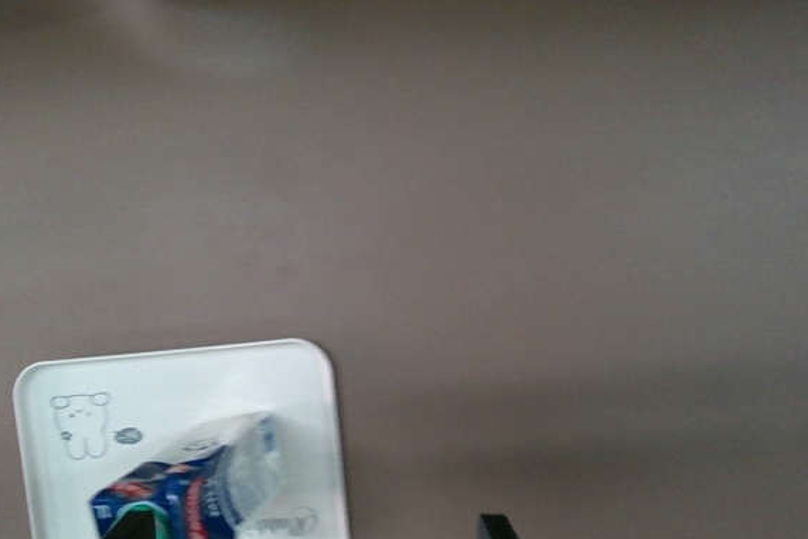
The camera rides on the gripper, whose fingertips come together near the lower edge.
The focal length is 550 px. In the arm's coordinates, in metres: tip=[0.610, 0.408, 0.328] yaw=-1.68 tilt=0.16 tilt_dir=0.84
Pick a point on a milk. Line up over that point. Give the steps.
Milk: pixel (187, 512)
Spot straight below the gripper: (390, 385)
Gap right in the image ≈ -0.109 m
Gap up in the image ≈ -0.053 m
Image right, in the arm's axes = (cos(yaw), sin(yaw)) = (cos(-1.68), sin(-1.68)) = (-0.109, -0.994)
Image up, in the arm's axes = (-sin(yaw), cos(yaw)) = (0.994, -0.109)
Move = gap right × image right + gap up × image up = -0.109 × (-0.109, -0.994) + (-0.053) × (0.994, -0.109) = (-0.041, 0.114) m
Target = tip + move = (0.610, 0.408) + (-0.041, 0.114) = (0.569, 0.522) m
Length of the move = √((-0.041)² + 0.114²) = 0.121 m
Lined up before the move (within 0.02 m)? 0.121 ≥ 0.02, so no
